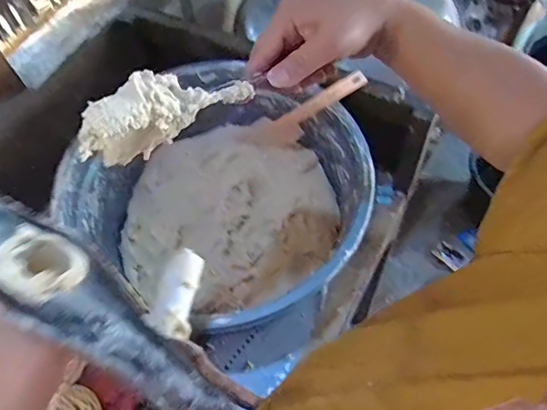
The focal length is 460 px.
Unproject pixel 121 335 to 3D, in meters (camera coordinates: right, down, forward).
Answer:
(-0.080, 0.069, 0.247)

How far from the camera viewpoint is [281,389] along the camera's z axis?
15.22 inches

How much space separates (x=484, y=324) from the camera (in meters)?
0.283

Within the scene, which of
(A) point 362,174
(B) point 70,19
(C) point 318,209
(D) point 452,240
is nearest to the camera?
(A) point 362,174

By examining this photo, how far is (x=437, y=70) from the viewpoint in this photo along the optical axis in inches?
14.79

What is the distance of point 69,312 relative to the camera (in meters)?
0.249

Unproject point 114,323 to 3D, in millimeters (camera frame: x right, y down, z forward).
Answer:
(-86, 64, 251)

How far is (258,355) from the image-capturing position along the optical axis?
25.93 inches

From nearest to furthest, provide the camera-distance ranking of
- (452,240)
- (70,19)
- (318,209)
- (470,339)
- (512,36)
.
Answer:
1. (470,339)
2. (318,209)
3. (70,19)
4. (452,240)
5. (512,36)

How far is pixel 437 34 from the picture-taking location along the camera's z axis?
35.6 cm

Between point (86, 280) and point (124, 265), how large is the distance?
0.456 m

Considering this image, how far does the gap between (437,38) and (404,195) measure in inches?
17.15

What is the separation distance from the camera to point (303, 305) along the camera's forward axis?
678 mm

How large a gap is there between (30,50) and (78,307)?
2.571ft

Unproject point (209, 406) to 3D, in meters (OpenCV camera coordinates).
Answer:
(-0.032, 0.102, 0.234)

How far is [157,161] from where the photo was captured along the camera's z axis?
2.570 feet

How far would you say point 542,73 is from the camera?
36.0 cm

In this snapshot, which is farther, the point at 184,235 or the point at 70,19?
the point at 70,19

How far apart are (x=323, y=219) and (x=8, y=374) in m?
0.493

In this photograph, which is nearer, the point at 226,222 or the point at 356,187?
the point at 356,187

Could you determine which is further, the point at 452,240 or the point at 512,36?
the point at 512,36

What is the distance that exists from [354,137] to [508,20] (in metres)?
1.305

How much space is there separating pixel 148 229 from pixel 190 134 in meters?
0.190
